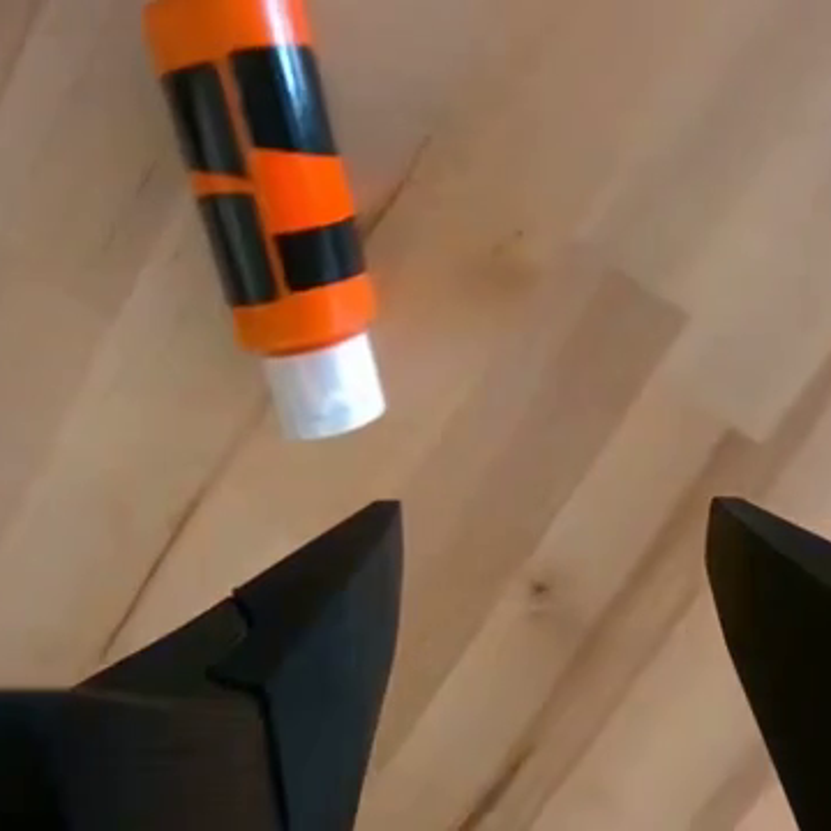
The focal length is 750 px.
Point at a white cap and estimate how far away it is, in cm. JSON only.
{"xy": [326, 386], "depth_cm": 17.9}
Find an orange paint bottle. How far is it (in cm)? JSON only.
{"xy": [266, 188], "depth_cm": 16.1}
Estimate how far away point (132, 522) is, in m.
0.210
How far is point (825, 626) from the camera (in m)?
0.075
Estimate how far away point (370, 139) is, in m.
0.189
